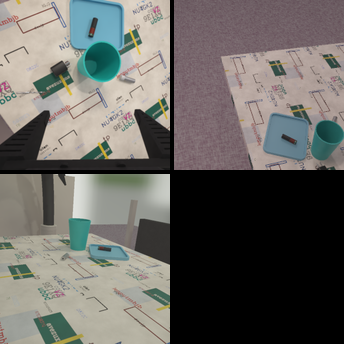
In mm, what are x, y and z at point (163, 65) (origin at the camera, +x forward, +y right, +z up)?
(458, 267, 67)

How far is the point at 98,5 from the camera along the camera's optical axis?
1.248 ft

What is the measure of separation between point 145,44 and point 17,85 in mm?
390

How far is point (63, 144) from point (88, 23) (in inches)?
13.31

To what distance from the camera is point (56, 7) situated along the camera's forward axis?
1.162 ft

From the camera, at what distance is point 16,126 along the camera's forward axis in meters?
0.346

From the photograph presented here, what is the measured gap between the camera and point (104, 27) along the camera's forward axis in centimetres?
38.9

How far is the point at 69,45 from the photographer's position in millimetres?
368

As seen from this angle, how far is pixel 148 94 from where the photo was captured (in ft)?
1.470

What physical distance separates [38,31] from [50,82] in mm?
129

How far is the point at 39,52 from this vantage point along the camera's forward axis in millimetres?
350

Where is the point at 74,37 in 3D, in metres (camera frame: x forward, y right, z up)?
(0.368, -0.027, 0.127)

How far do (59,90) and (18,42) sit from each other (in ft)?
0.496

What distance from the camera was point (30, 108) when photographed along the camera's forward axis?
35.2 centimetres

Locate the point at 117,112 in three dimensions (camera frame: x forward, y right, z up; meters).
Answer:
(0.420, 0.099, -0.083)

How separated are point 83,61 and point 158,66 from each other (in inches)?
12.27

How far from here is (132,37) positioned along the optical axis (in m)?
0.419
